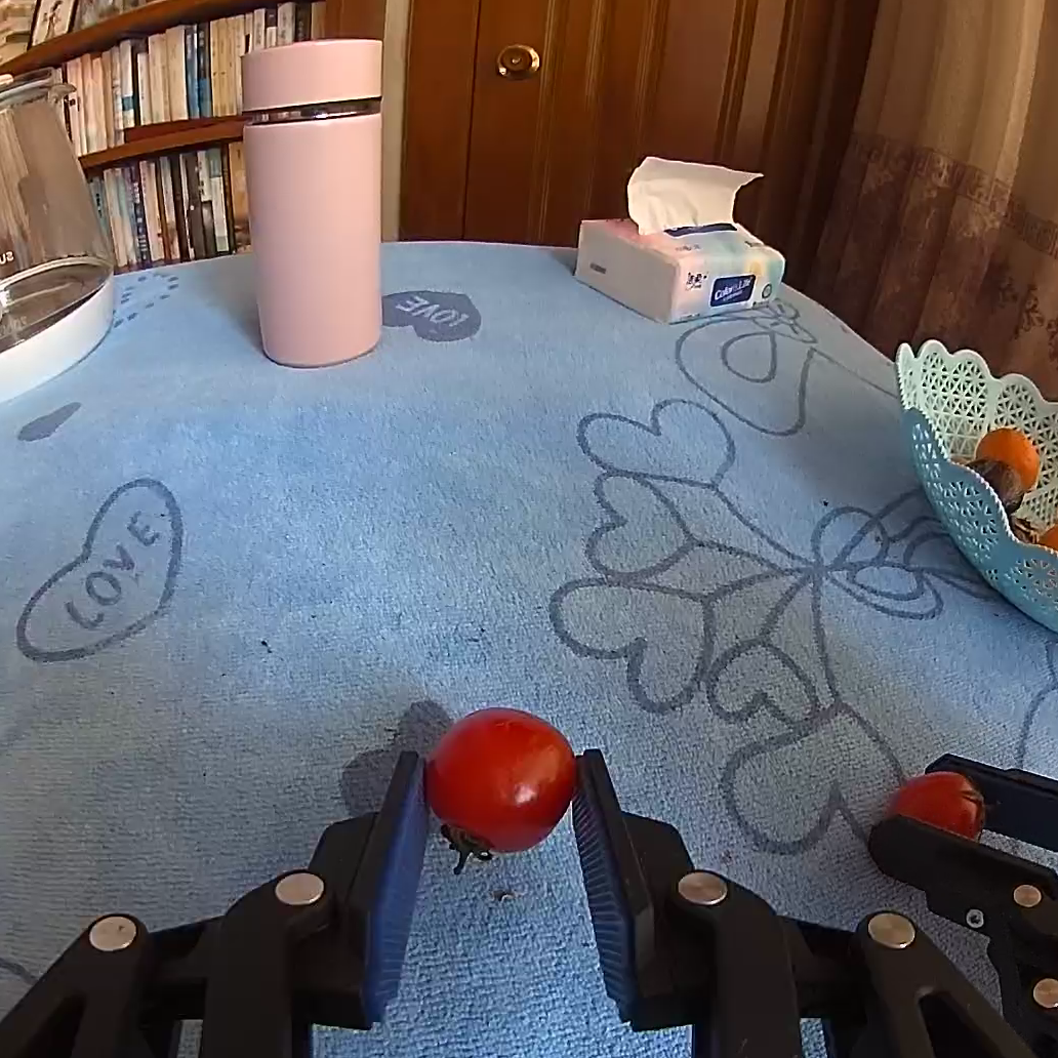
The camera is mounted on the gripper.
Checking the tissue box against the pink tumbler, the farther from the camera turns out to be the tissue box.
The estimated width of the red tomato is three centimetres.
